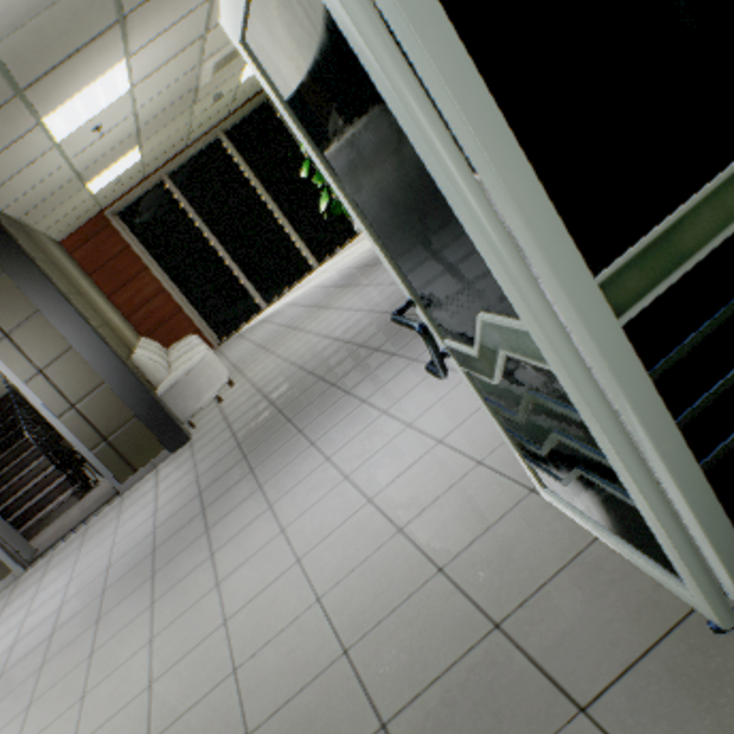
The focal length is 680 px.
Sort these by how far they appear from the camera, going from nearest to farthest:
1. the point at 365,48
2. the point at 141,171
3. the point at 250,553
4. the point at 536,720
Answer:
1. the point at 365,48
2. the point at 536,720
3. the point at 250,553
4. the point at 141,171

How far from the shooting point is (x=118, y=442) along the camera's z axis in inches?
309

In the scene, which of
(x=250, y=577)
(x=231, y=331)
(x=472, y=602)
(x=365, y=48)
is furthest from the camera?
(x=231, y=331)

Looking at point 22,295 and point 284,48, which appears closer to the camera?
point 284,48

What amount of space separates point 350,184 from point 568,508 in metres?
1.31

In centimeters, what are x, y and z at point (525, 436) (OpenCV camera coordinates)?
(54, 25, 230)

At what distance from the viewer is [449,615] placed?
240cm

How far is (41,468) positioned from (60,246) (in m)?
4.53

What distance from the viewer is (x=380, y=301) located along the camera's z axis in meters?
7.80

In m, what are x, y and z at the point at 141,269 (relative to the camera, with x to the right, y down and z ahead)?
(-4.35, -1.80, 13.63)

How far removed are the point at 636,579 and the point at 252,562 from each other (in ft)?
8.11

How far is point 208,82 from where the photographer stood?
385 inches

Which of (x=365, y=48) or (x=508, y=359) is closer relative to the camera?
(x=365, y=48)

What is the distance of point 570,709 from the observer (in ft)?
5.75

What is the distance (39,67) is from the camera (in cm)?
553

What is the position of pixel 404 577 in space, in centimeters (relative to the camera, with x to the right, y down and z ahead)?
(16, 90, 280)

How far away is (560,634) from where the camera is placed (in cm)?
200

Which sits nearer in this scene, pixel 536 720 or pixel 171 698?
pixel 536 720

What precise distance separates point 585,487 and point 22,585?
23.3 ft

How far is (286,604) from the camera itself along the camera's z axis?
10.6ft

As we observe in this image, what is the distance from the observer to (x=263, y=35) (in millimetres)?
1909

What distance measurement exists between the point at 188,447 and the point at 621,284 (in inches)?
271

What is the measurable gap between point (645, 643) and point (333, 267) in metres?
11.6
